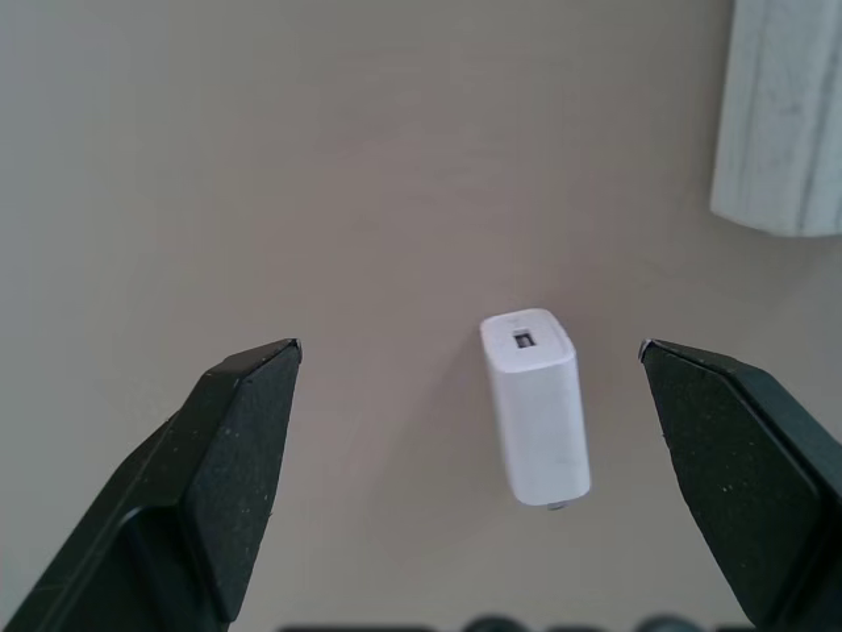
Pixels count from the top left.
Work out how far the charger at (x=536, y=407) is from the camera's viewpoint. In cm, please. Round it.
Maybe 14cm.
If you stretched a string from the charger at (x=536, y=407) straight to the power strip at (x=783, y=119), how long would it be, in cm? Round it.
About 9cm apart.
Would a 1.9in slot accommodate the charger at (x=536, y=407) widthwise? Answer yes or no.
yes
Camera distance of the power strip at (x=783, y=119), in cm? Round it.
About 12cm.
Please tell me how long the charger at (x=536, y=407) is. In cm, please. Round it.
Roughly 6cm at its longest.
